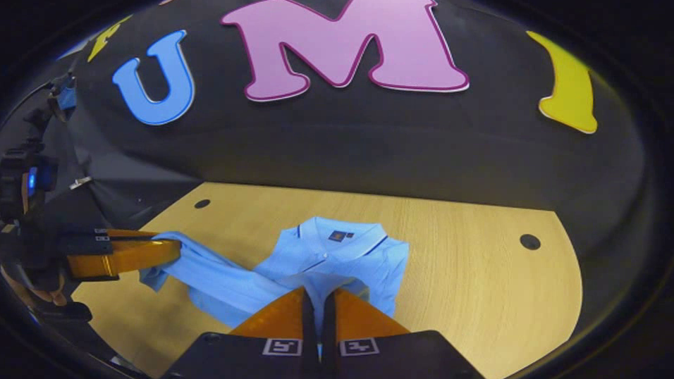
Tell me the distance from the viewpoint to point (292, 36).

29.1 centimetres

How far away from the viewer does point (268, 189) sit?

65.1 centimetres

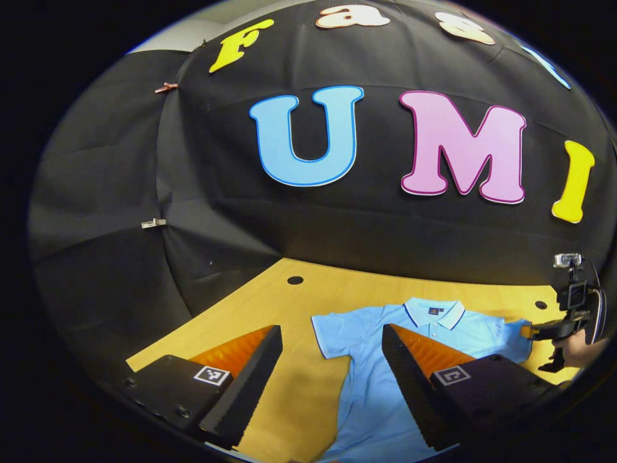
Tell me the distance from the viewpoint to point (172, 287).

70.2 centimetres

How far away from the viewer does point (394, 255) sit?

57.2 centimetres

